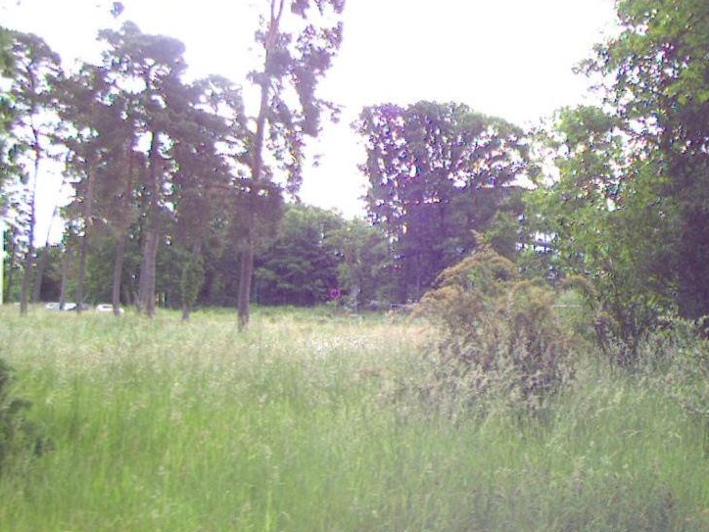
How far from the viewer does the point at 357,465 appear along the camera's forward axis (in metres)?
5.65

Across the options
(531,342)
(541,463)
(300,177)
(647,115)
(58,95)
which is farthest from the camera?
(58,95)

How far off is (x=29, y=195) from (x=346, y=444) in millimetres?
69240

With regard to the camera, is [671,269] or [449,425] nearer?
[449,425]

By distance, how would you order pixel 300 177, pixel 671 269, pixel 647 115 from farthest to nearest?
pixel 300 177 > pixel 647 115 > pixel 671 269

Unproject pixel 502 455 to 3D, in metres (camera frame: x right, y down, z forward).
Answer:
(0.97, 1.18, 6.13)

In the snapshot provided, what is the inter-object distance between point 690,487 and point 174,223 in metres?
59.4

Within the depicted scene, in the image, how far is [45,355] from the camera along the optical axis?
10.00 m

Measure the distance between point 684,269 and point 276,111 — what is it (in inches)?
1003

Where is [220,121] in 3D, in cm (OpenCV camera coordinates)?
(-906, -947, 6848)

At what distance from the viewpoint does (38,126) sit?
7118 cm

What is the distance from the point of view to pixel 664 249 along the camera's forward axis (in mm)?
16652

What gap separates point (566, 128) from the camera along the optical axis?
2481 centimetres

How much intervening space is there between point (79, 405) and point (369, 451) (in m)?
4.14

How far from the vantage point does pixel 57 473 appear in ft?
21.0

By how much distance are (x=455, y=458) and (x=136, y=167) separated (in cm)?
6863

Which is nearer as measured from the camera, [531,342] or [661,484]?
[661,484]

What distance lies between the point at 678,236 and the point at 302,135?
31.4 m

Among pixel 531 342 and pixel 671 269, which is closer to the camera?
pixel 531 342

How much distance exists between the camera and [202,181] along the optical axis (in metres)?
73.3

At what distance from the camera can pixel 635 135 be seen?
26812mm

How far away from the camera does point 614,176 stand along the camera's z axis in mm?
21751

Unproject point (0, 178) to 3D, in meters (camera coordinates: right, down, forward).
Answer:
(-11.43, -2.69, 32.66)
